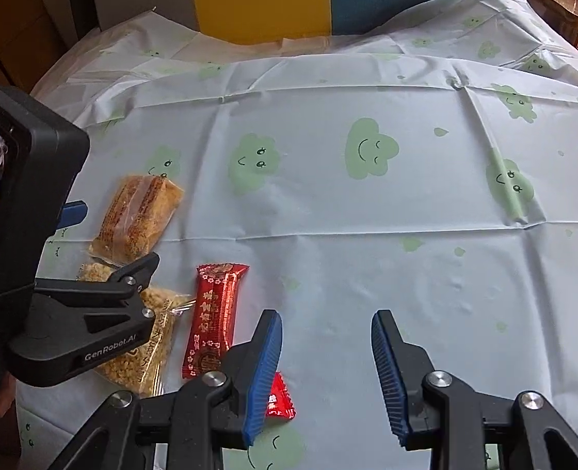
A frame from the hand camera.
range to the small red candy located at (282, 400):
165 mm.
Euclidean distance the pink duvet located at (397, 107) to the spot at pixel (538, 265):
Not visible.
